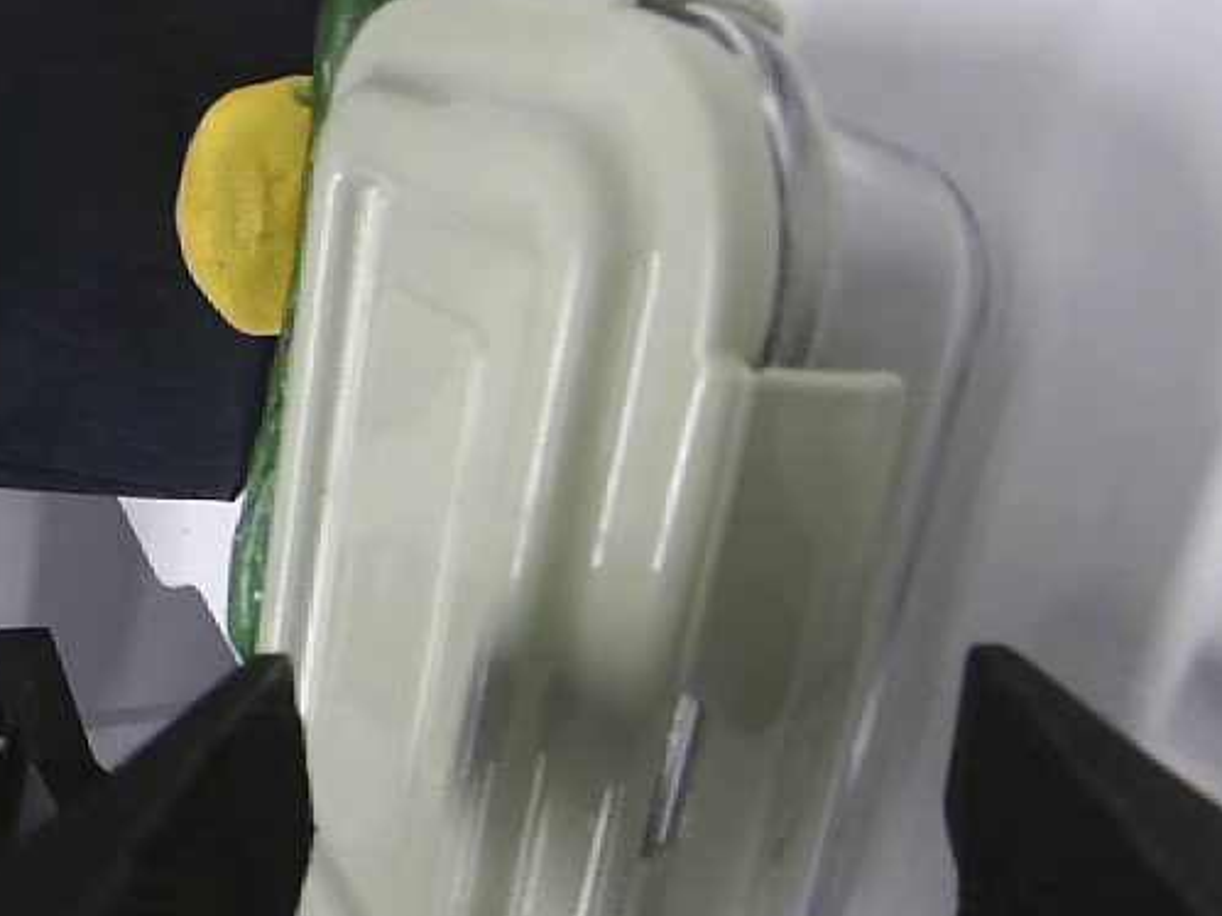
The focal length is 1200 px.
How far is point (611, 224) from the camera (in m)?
0.11
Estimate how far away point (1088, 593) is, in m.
0.14
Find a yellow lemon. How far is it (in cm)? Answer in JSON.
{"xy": [243, 175], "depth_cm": 27.2}
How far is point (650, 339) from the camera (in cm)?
11.3
